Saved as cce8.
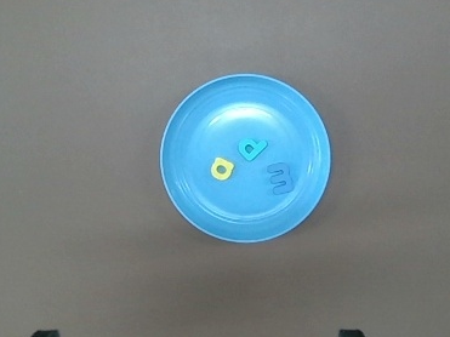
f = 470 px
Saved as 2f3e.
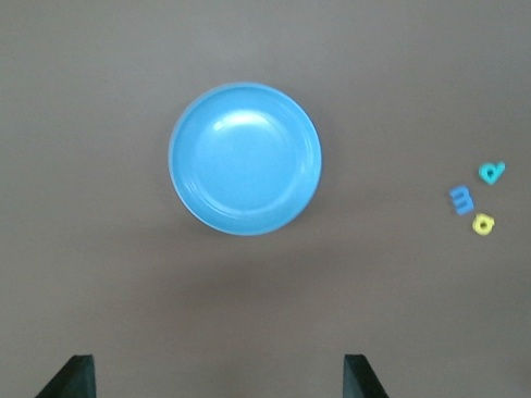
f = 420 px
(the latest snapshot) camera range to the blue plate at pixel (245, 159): 56.7 cm
